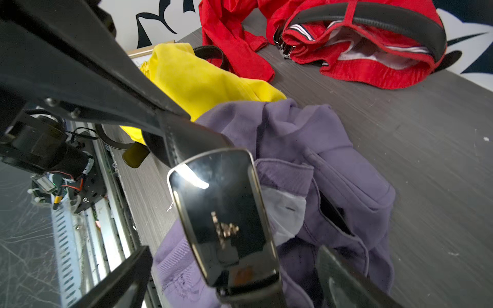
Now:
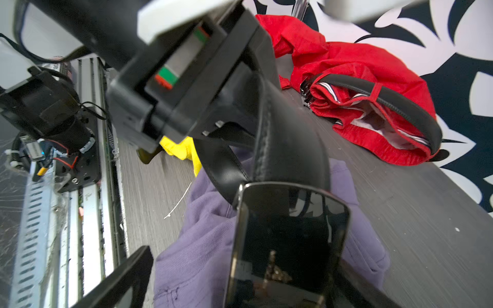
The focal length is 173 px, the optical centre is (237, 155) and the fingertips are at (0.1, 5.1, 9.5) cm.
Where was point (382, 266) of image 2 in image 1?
[385, 202]
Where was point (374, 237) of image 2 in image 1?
[374, 175]
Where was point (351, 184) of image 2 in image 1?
[340, 126]
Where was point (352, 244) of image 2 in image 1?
[345, 188]
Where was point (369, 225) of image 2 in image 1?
[367, 164]
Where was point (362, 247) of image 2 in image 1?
[356, 189]
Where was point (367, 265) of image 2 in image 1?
[365, 205]
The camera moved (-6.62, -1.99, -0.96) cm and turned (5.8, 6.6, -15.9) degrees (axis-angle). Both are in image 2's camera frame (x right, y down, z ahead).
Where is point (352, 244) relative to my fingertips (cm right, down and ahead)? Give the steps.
Same point in image 1: (345, 188)
Lens distortion: small
Without the rotation = (345, 188) rotated by (-5.8, -6.6, 15.9) degrees = (307, 229)
Parallax in x = 307 - 352 = -45 px
Pixels from centre = 307 - 237 = 70 px
Depth = (focal length * move right - pixels from centre * move ahead) / parallax = (173 * (-6.62) - 70 * (-0.96)) / (-45) = (-1145.26 - (-67.2)) / (-45) = -1078.06 / (-45) = 24.0 cm
Right of the camera ≈ 16.0 cm
Down from the camera ≈ 11.6 cm
From the fingertips = (right, down, depth) - fingertips = (16.0, 11.6, 24.0) - (0.1, 5.1, 9.5) = (15.9, 6.5, 14.5) cm
If I closed now, would that point be between the fingertips? no
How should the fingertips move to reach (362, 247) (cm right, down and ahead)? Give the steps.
Same point in image 1: (356, 189)
Lens distortion: small
Without the rotation = (356, 189) rotated by (-5.8, -6.6, 15.9) degrees = (317, 233)
Parallax in x = 317 - 362 = -45 px
Pixels from centre = 317 - 237 = 80 px
Depth = (focal length * move right - pixels from centre * move ahead) / parallax = (173 * (-6.62) - 80 * (-0.96)) / (-45) = (-1145.26 - (-76.8)) / (-45) = -1068.46 / (-45) = 23.7 cm
Right of the camera ≈ 17.1 cm
Down from the camera ≈ 11.8 cm
From the fingertips = (right, down, depth) - fingertips = (17.1, 11.8, 23.7) - (0.1, 5.1, 9.5) = (17.0, 6.7, 14.2) cm
If I closed now, would that point be between the fingertips? no
